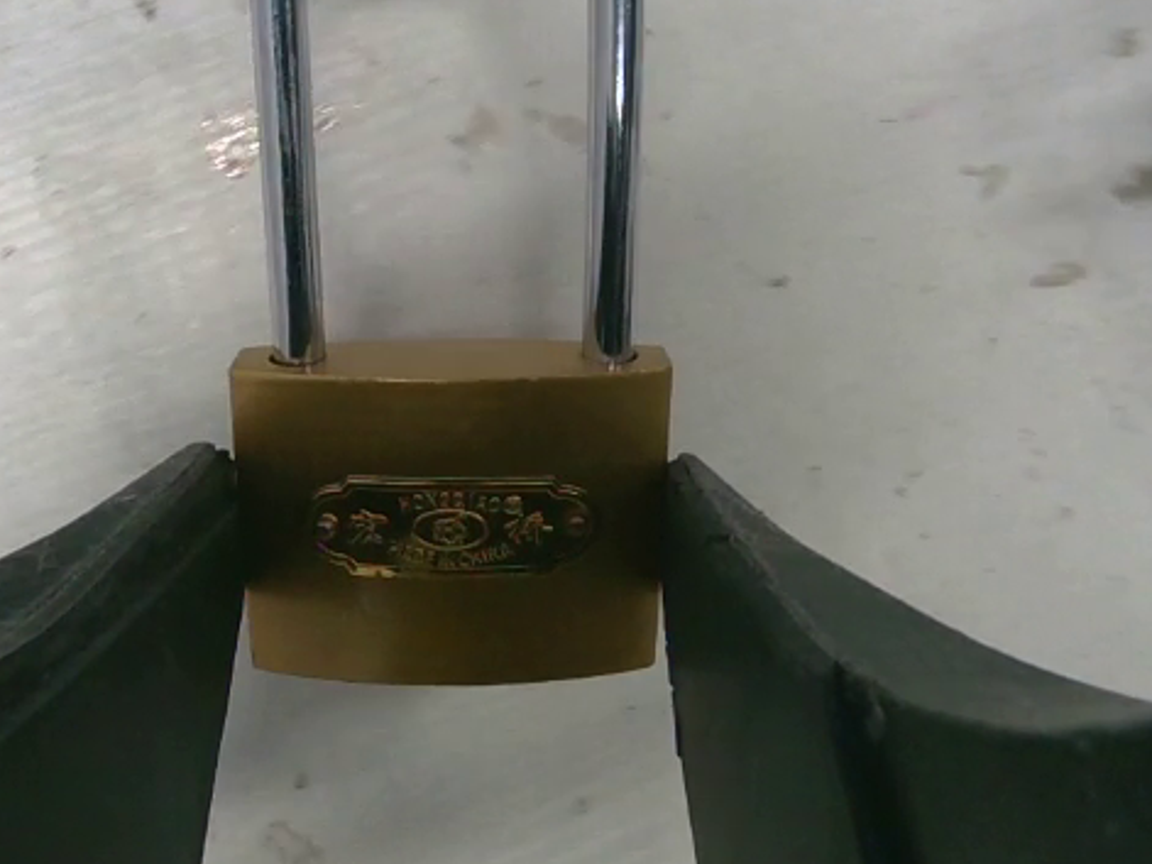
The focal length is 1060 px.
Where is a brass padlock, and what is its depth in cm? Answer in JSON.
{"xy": [448, 461], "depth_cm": 13.5}
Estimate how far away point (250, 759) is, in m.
0.18
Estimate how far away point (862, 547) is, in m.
0.20
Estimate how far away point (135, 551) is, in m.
0.10
